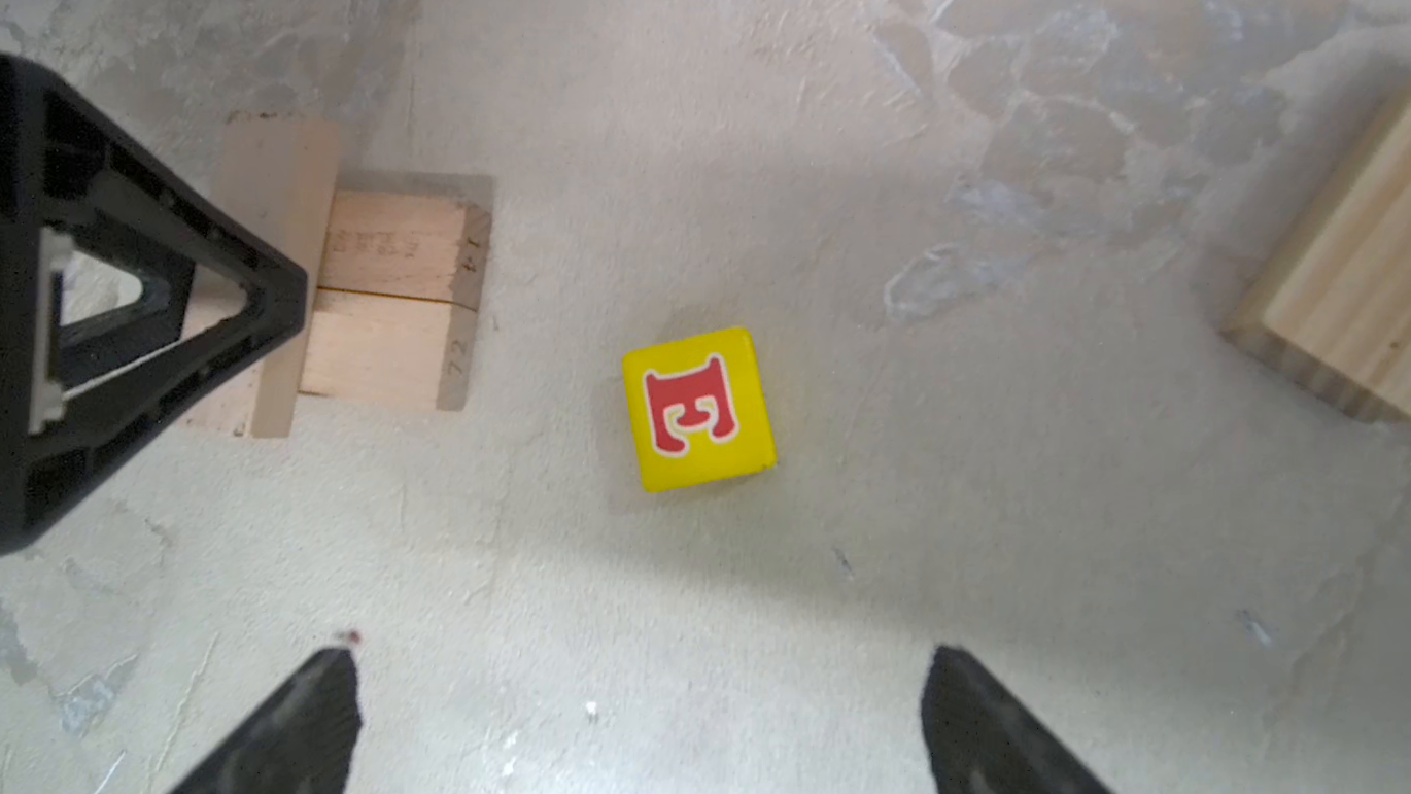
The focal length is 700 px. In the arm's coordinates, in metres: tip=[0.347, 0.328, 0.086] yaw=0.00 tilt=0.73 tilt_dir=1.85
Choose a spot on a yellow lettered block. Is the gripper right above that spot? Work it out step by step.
Yellow lettered block: pixel (703, 439)
Going straight down, the gripper lands at: (706, 609)
Offset right in the image ~ 0.003 m
Offset up in the image ~ 0.034 m
Image right, in the arm's axes = (cos(yaw), sin(yaw)) = (cos(0.00), sin(0.00)) = (1.000, 0.000)
Image up, in the arm's axes = (-sin(yaw), cos(yaw)) = (0.000, 1.000)
Move = offset right * image right + offset up * image up = 0.003 * (1.000, 0.000) + 0.034 * (0.000, 1.000) = (0.003, 0.034) m
New position = tip + move = (0.347, 0.328) + (0.003, 0.034) = (0.350, 0.362) m
Length of the move = sqrt(0.003**2 + 0.034**2) = 0.034 m
Lined up (within 0.02 m)? 0.034 >= 0.02, so no
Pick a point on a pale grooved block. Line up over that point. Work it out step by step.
Pale grooved block: pixel (1405, 254)
Going straight down, the gripper lands at: (706, 609)
Offset right in the image ~ 0.135 m
Offset up in the image ~ 0.065 m
Image right, in the arm's axes = (cos(yaw), sin(yaw)) = (cos(0.00), sin(0.00)) = (1.000, 0.000)
Image up, in the arm's axes = (-sin(yaw), cos(yaw)) = (0.000, 1.000)
Move = offset right * image right + offset up * image up = 0.135 * (1.000, 0.000) + 0.065 * (0.000, 1.000) = (0.135, 0.065) m
New position = tip + move = (0.347, 0.328) + (0.135, 0.065) = (0.482, 0.393) m
Length of the move = sqrt(0.135**2 + 0.065**2) = 0.150 m
Already lined up (within 0.02 m)? 0.150 >= 0.02, so no
